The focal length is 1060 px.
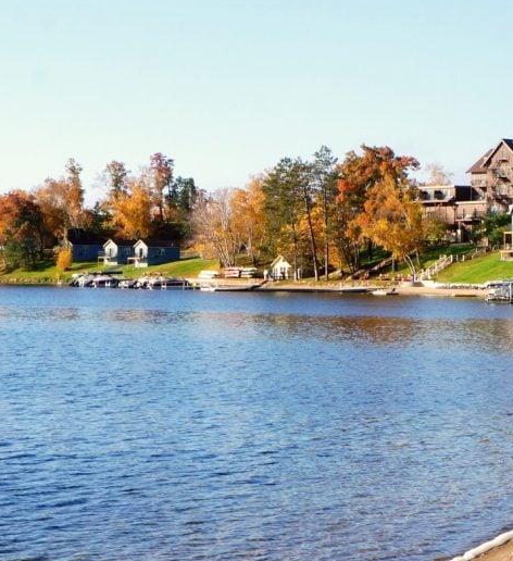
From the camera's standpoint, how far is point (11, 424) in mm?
33702

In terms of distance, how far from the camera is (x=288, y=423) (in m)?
33.7

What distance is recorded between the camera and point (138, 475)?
25.2m

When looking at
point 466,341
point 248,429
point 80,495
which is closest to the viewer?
point 80,495

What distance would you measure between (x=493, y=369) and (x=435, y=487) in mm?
27712

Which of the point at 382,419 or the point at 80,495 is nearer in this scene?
the point at 80,495

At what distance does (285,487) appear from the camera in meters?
23.7

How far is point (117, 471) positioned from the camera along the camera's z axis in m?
25.7

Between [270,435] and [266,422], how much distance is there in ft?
8.93

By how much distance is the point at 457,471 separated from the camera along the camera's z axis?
82.7 feet

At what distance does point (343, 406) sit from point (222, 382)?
9324 mm

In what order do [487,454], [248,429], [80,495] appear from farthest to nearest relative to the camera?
1. [248,429]
2. [487,454]
3. [80,495]

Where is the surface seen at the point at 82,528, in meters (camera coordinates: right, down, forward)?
(-3.33, 4.74, 20.26)

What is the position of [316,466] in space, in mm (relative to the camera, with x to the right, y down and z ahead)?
(1491, 4603, 26166)

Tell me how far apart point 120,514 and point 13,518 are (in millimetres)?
2114

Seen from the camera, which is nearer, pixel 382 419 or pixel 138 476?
pixel 138 476

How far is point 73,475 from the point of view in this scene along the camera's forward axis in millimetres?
25224

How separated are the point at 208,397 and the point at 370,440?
1177 centimetres

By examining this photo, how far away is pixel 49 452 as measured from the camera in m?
28.4

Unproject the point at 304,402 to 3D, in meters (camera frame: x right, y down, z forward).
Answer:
(1.78, 4.50, 38.95)

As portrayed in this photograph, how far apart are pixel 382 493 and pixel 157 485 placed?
507 cm

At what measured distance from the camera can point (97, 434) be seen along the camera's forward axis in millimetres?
31586

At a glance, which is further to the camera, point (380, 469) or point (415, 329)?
point (415, 329)
